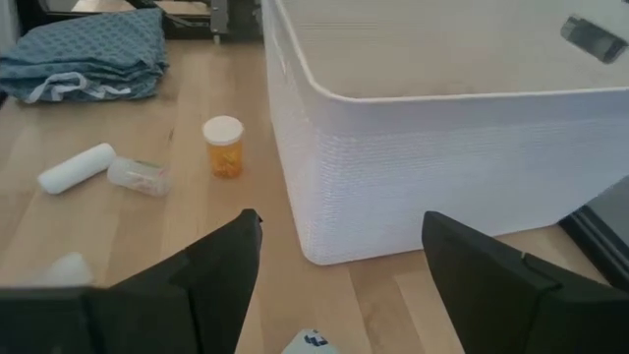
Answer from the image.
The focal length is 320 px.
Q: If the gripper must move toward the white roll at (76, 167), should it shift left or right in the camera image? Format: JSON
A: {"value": "left"}
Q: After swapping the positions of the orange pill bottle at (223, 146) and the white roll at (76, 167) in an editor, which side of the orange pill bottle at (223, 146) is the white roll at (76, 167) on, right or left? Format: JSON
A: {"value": "right"}
